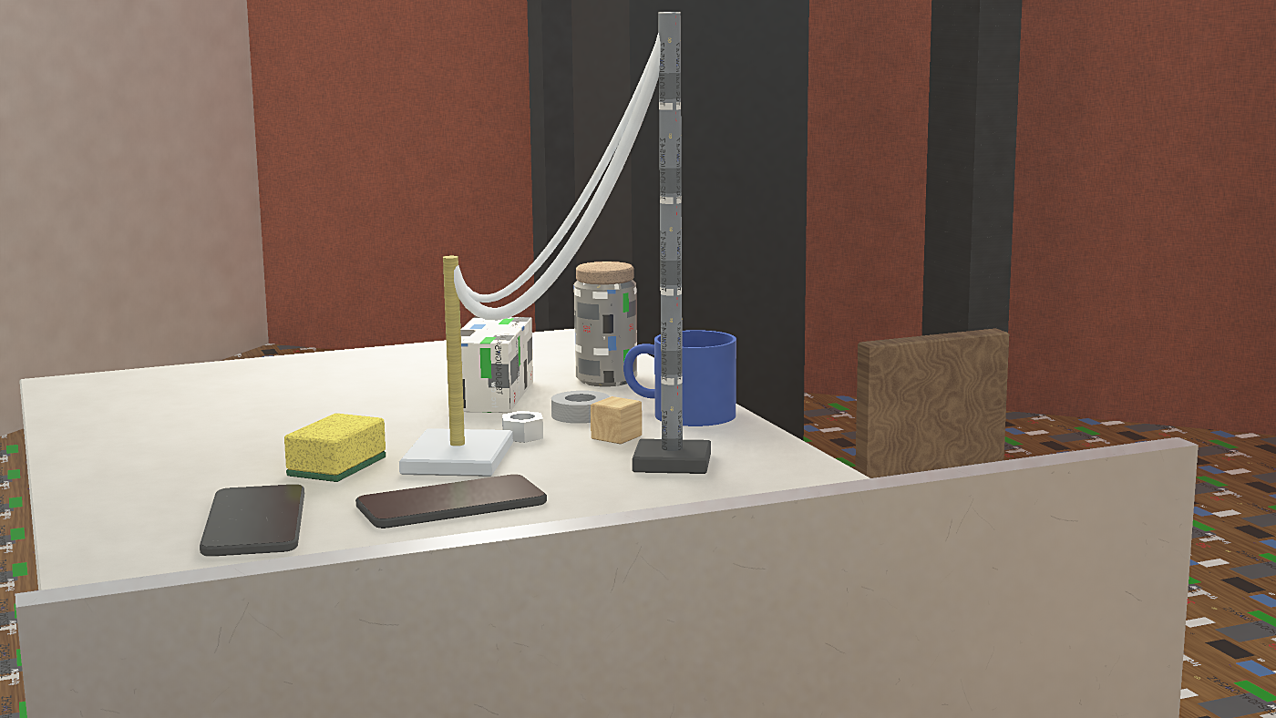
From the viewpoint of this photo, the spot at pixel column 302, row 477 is 5 ft away.
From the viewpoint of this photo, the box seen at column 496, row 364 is 6 ft away.
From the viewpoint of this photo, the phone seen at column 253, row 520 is 4 ft away.
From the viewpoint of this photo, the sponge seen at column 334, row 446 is 5 ft away.
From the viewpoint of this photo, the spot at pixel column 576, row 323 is 6 ft away.
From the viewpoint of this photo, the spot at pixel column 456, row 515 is 4 ft away.
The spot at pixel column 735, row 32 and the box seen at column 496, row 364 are 6 ft apart.
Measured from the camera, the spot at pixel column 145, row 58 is 14 ft away.
